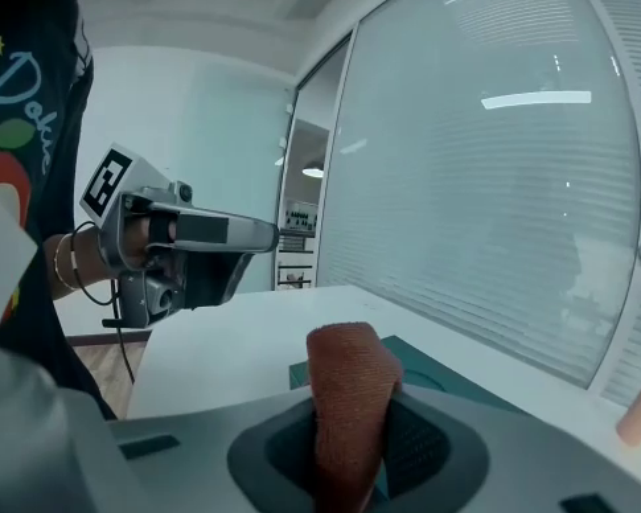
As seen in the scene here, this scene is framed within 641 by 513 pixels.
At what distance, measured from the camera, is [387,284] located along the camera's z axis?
62.8 cm

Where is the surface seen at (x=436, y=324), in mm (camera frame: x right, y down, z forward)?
(298, 174, 437)

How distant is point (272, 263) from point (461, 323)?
67.18 inches

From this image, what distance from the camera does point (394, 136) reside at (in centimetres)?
62.0

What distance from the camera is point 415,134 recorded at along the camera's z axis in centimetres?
54.2

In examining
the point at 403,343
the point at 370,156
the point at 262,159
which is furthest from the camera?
the point at 262,159

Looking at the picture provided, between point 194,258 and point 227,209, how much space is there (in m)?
1.642

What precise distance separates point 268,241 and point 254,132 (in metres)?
1.848

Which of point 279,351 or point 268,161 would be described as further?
point 268,161

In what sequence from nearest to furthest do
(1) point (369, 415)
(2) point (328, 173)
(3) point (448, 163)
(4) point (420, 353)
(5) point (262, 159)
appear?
1. (1) point (369, 415)
2. (4) point (420, 353)
3. (3) point (448, 163)
4. (2) point (328, 173)
5. (5) point (262, 159)

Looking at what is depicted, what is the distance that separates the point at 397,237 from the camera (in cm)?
60.2

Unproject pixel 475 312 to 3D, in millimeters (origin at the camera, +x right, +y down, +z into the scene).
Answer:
(359, 127, 365)

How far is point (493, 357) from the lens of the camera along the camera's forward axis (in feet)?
0.896

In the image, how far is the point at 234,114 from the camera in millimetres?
1487

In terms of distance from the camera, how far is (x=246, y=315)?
45.5cm

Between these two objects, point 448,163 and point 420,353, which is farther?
point 448,163

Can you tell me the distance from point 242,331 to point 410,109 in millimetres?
808

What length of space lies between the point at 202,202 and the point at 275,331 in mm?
1538

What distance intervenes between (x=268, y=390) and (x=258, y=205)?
66.91 inches

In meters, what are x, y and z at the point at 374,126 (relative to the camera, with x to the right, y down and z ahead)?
(0.192, -0.523, 0.712)

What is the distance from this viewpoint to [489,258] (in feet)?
1.138

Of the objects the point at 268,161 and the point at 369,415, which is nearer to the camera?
the point at 369,415

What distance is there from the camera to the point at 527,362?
23.3 cm
